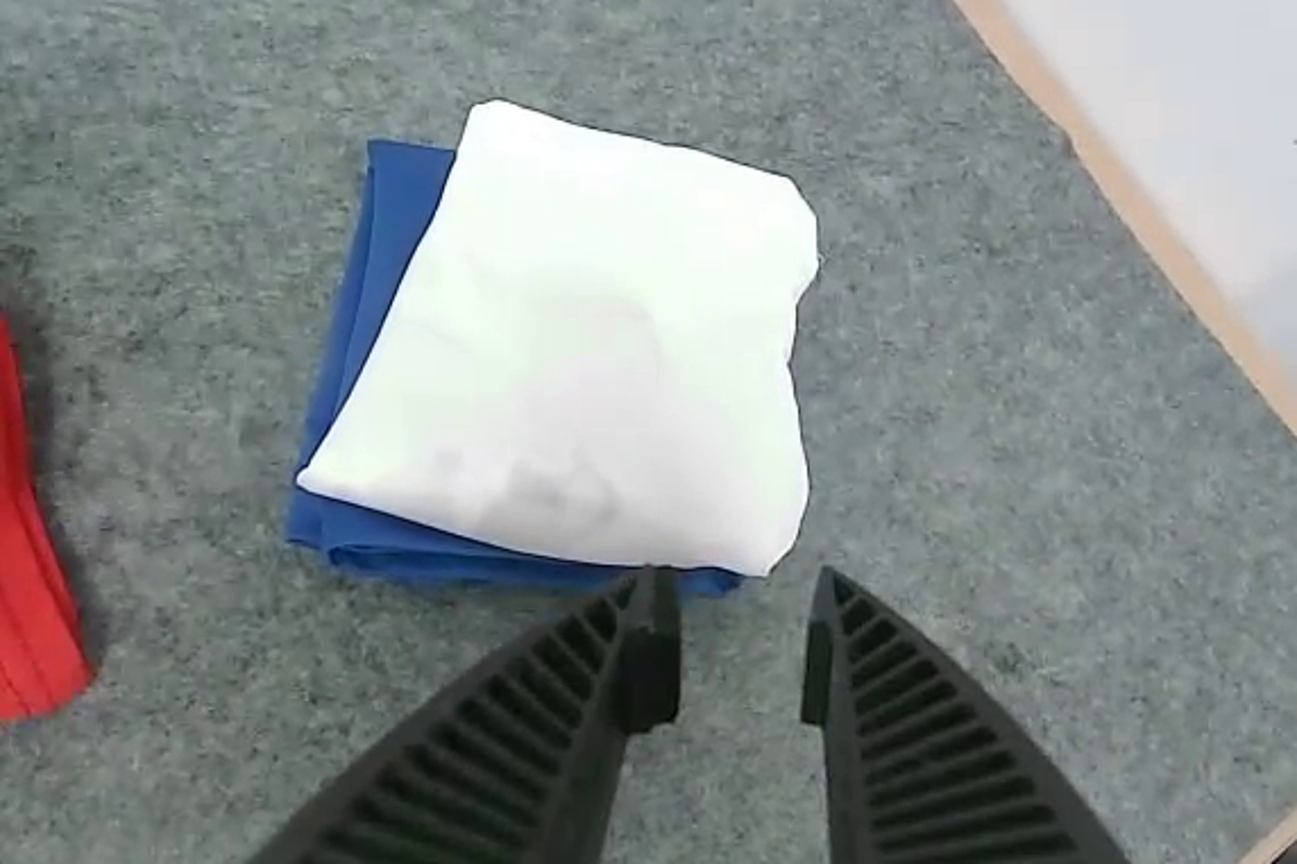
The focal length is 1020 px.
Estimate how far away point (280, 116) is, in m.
0.335
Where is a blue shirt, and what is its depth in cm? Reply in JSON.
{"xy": [384, 246], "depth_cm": 31.0}
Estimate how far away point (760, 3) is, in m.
0.408
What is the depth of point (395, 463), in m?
0.271
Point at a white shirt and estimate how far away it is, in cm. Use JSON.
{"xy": [588, 373], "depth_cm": 29.5}
